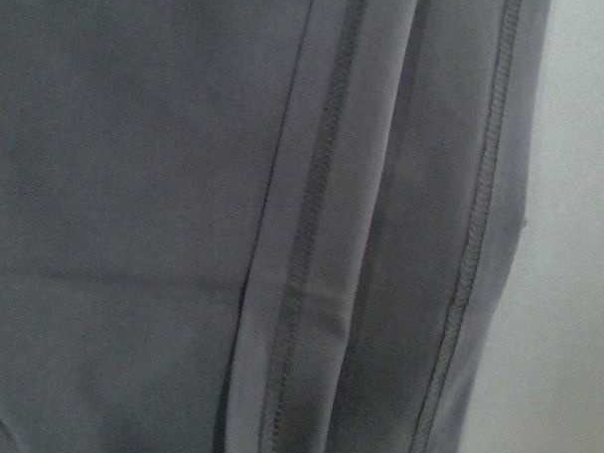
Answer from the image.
The point at column 60, row 277 sits 0.16 meters from the camera.
The range from the camera to the point at column 30, row 227 is 0.16 meters.
The 3D distance between the point at column 60, row 277 and the point at column 140, row 342 comes to 0.04 meters.
From the viewpoint of this photo, the point at column 111, row 417 is 0.16 meters away.
The point at column 309, row 439 and the point at column 111, row 417 are 0.07 meters apart.
The actual distance between the point at column 30, row 227 and the point at column 259, row 219 is close to 0.08 meters.
